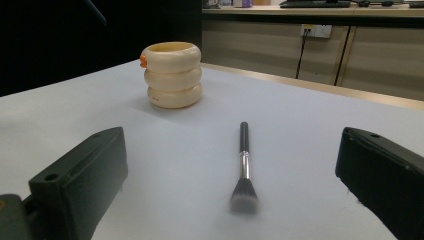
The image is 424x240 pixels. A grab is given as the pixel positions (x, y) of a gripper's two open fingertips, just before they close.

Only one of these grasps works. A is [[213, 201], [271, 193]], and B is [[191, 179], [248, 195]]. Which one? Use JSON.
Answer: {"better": "A", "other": "finger_hits_object"}

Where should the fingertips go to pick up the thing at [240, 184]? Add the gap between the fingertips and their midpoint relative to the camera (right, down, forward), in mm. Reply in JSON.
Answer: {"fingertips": [[221, 191], [268, 197]], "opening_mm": 46, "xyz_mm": [32, 73, 211]}

